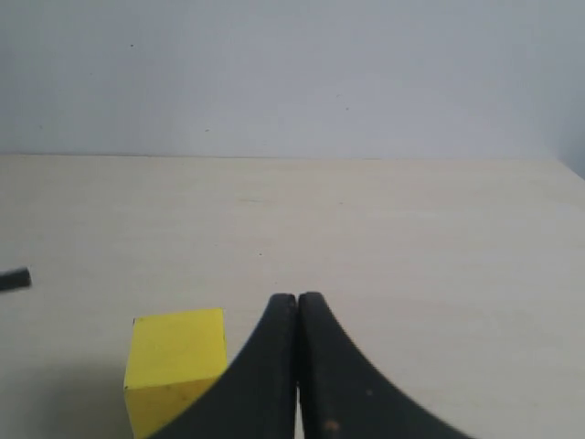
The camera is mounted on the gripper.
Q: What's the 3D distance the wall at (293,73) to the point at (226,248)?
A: about 280 millimeters
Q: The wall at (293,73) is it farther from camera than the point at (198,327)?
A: yes
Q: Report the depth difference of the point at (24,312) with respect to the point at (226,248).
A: about -85 millimeters
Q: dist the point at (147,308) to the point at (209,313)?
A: about 134 millimeters
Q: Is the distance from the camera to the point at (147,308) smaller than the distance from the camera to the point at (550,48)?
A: yes
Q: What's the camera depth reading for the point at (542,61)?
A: about 622 millimeters
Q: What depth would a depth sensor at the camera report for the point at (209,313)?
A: about 269 millimeters
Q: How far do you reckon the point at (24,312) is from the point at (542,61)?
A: about 677 millimeters
